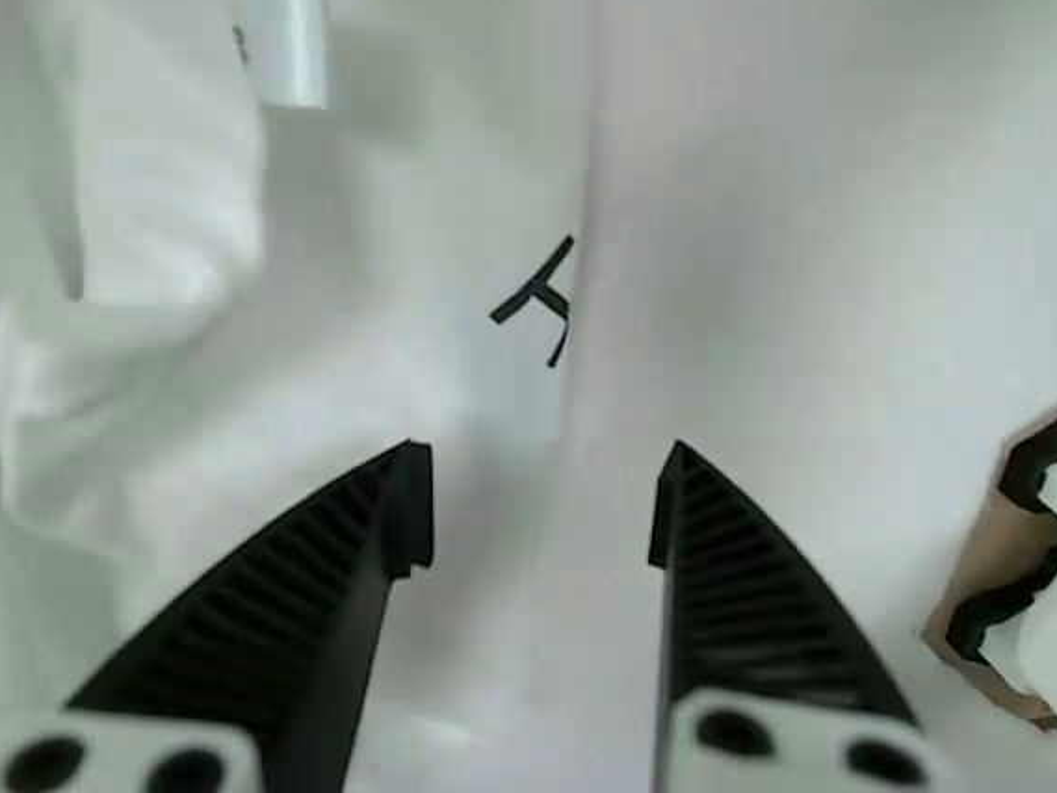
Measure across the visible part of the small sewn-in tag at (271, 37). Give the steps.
Physical span ≈ 1.3 cm
Edges: (237, 39), (327, 36)
Span in pixels = √((327 − 237)² + (39 − 36)²) = 90 px
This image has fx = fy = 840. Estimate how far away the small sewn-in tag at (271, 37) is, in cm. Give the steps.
Depth = focal length × physical span ÷ span in pixels = 840 × 1.3 ÷ 90 = 12.1 cm
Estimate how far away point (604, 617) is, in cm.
20.0
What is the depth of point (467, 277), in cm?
14.9
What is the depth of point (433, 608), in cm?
18.7
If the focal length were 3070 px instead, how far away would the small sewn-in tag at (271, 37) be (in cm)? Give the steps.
Depth = focal length × physical span ÷ span in pixels = 3070 × 1.3 ÷ 90 = 44.3 cm
